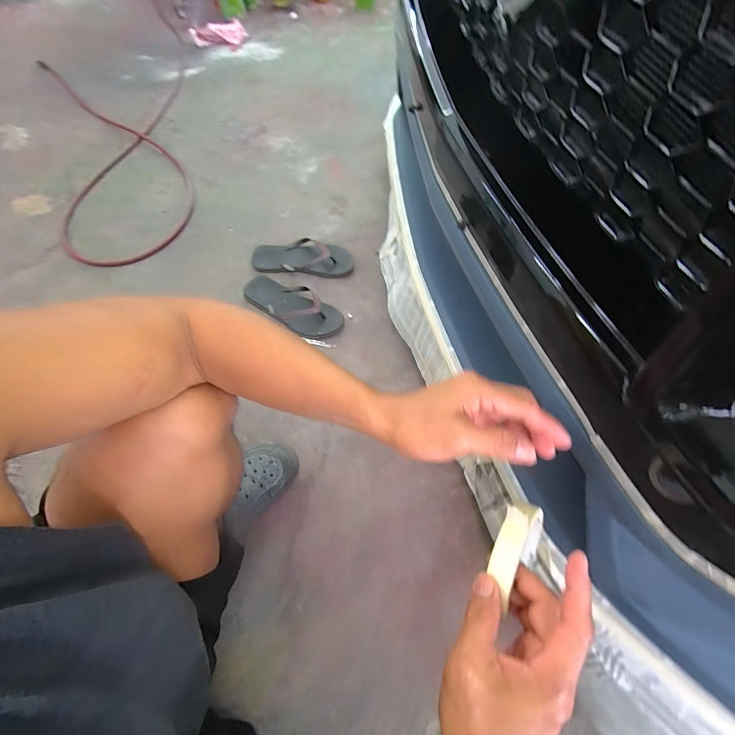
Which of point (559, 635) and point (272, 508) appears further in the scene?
point (272, 508)

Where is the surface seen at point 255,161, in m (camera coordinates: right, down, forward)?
(-0.350, -0.646, 1.067)

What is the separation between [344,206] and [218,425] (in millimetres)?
853

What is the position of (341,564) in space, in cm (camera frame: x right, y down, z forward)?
(-4.7, 34.9, 60.3)

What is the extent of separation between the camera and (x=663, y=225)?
0.835 ft

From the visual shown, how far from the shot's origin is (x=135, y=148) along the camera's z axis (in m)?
1.10

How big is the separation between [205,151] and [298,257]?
63.8 cm

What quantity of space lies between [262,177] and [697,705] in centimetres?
137.5

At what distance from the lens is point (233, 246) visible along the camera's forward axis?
37.10 inches

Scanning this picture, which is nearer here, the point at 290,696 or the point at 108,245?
the point at 290,696

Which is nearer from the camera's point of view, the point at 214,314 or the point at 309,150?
the point at 214,314

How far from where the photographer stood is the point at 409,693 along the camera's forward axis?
0.53m

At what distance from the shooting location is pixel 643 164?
0.25m

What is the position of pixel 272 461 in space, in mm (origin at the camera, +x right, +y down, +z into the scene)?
(-176, 173, 626)

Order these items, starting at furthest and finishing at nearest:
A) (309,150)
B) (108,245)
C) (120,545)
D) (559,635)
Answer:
(309,150) → (108,245) → (120,545) → (559,635)

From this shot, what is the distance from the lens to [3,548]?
0.18m

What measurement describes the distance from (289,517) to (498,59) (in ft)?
2.45

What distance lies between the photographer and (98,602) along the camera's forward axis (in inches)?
9.18

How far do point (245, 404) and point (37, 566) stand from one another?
0.48 metres

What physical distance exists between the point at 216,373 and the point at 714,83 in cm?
40.1

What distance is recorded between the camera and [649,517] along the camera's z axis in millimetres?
272

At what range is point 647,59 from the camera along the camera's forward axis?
0.742 ft

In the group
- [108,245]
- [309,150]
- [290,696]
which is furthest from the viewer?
[309,150]
